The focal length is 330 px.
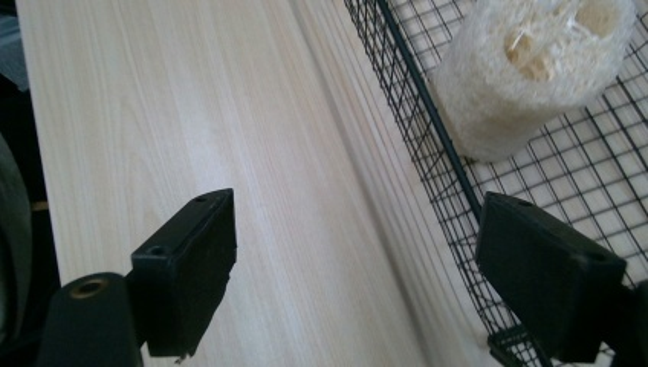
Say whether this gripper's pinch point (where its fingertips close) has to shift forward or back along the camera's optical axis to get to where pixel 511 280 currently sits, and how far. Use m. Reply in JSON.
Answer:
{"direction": "back", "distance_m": 0.031}

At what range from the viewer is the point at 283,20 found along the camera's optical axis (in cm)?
23.6

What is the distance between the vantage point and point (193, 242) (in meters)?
0.070

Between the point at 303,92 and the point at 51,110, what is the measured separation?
19.0 centimetres

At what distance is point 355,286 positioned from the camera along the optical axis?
0.195m

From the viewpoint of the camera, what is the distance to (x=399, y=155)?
0.207 meters

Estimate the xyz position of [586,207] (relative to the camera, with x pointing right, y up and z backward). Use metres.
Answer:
(0.149, -0.014, -0.187)

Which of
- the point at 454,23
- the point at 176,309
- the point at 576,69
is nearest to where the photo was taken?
the point at 176,309

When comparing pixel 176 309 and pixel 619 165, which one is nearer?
pixel 176 309

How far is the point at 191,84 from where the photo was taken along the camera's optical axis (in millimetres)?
235

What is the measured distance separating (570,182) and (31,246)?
45.0 cm

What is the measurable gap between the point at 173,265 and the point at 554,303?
0.252 feet

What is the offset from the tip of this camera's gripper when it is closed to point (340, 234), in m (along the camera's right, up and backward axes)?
(0.001, -0.025, -0.090)

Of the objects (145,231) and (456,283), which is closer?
(456,283)

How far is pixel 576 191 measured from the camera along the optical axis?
189mm

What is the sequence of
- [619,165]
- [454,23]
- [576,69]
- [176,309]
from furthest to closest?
[454,23]
[619,165]
[576,69]
[176,309]

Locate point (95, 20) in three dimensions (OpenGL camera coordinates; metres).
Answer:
(-0.178, 0.127, -0.257)

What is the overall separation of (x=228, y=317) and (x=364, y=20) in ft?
0.684

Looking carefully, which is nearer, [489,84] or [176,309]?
[176,309]

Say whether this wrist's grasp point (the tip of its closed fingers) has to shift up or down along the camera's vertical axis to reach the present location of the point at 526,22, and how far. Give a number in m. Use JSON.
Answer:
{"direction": "up", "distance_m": 0.068}

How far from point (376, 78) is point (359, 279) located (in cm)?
12.8

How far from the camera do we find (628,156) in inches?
7.44

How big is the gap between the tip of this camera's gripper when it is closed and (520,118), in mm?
83

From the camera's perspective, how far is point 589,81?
0.125 meters

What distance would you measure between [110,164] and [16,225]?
7.22 inches

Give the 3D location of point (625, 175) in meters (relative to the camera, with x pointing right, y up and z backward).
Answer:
(0.172, 0.005, -0.187)

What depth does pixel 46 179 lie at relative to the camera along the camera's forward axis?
0.767 ft
